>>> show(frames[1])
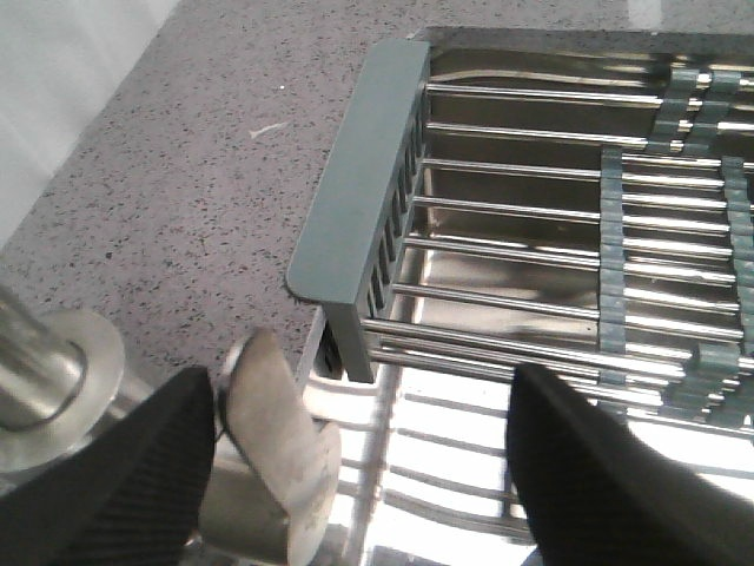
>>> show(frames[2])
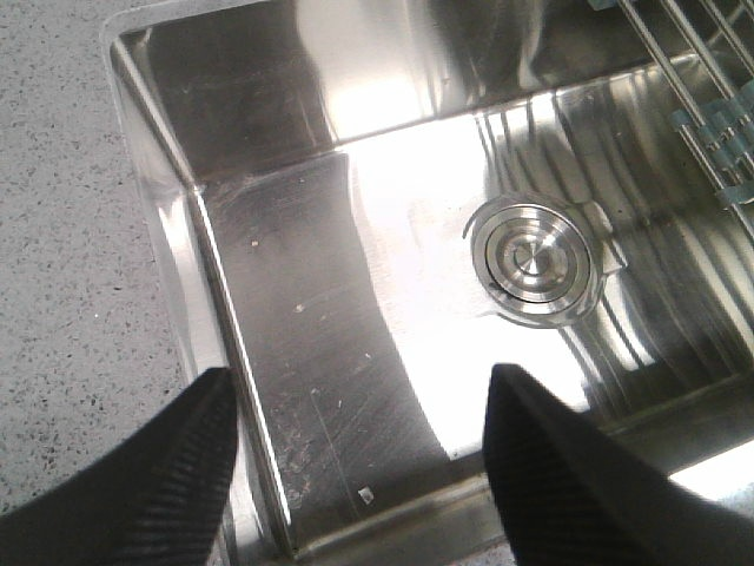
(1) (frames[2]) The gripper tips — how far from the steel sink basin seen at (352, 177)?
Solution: 42.9 centimetres.
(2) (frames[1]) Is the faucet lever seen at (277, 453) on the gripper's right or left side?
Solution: Left.
